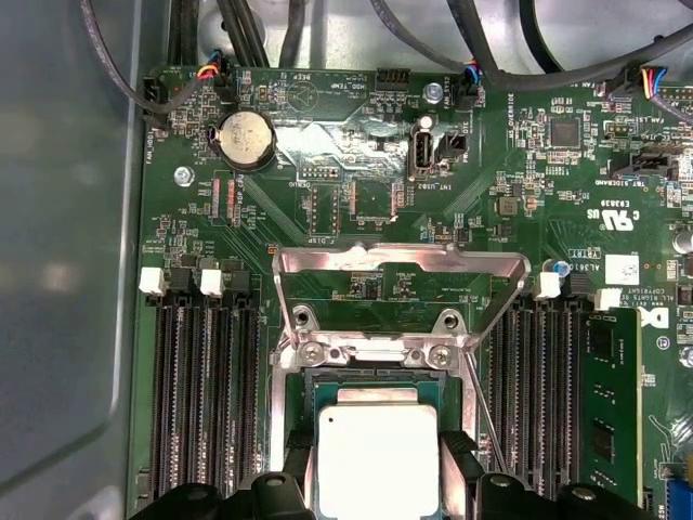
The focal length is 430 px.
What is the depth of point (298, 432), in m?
0.150
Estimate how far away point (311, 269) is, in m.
0.161
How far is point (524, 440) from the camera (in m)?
0.157
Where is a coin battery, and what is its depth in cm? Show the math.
Location: (242, 142)
Endpoints: (223, 116), (268, 161)
Size in pixels = sqrt((268 - 223)^2 + (161 - 116)^2) = 64 px
Real size ≈ 2.4 cm
Depth = focal length * real size / size in pixels = 430 * 2.4 / 64 = 16.1 cm
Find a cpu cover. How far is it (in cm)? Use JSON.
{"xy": [400, 260], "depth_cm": 16.2}
